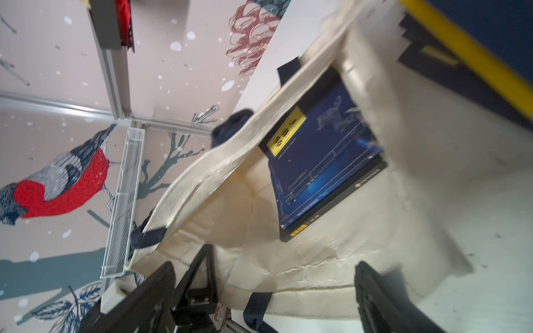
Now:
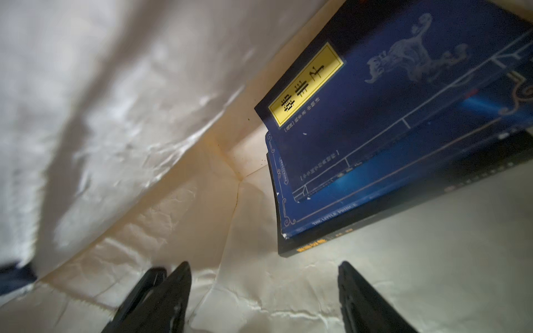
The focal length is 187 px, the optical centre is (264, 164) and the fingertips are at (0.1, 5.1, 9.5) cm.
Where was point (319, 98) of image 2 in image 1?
[295, 138]
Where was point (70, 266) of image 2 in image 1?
[165, 243]
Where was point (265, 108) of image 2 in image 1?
[265, 145]
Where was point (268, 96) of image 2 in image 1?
[266, 137]
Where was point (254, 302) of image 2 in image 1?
[265, 270]
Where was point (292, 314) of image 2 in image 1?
[287, 270]
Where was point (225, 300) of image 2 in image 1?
[248, 267]
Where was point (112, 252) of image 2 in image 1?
[183, 237]
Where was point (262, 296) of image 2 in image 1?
[270, 266]
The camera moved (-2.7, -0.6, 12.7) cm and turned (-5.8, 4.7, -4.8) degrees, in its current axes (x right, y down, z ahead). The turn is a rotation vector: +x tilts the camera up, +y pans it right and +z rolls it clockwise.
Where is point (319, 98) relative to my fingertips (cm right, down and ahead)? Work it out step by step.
Same point in image 1: (295, 138)
Lens distortion: small
With the camera's turn undone = (295, 138) rotated by (5.8, -4.7, 4.8) degrees = (283, 121)
Parallax in x = 283 - 319 = -36 px
Pixels from centre = 283 - 264 = 19 px
Depth = (focal length × move right - pixels from centre × move ahead) / parallax = (187 × (-2.7) - 19 × 12.7) / (-36) = (-504.9 - 241.3) / (-36) = -746.2 / (-36) = 20.7 cm
Right of the camera ≈ 6.0 cm
Down from the camera ≈ -6.8 cm
Offset = (right, down, depth) - fingertips = (6.0, -6.8, 20.7) - (0.1, 5.1, 9.5) = (5.9, -11.9, 11.2) cm
Between the fingers? no
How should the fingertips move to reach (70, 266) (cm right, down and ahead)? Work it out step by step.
Same point in image 1: (165, 243)
Lens distortion: small
With the camera's turn undone = (165, 243) rotated by (5.8, -4.7, 4.8) degrees = (143, 216)
Parallax in x = 143 - 70 = 73 px
Pixels from centre = 143 - 264 = -121 px
Depth = (focal length × move right - pixels from centre × move ahead) / parallax = (187 × (-2.7) - (-121) × 12.7) / 73 = (-504.9 - (-1536.7)) / 73 = 1031.8 / 73 = 14.1 cm
Right of the camera ≈ -14.8 cm
Down from the camera ≈ 7.2 cm
Offset = (right, down, depth) - fingertips = (-14.8, 7.2, 14.1) - (0.1, 5.1, 9.5) = (-14.9, 2.1, 4.6) cm
Between the fingers? no
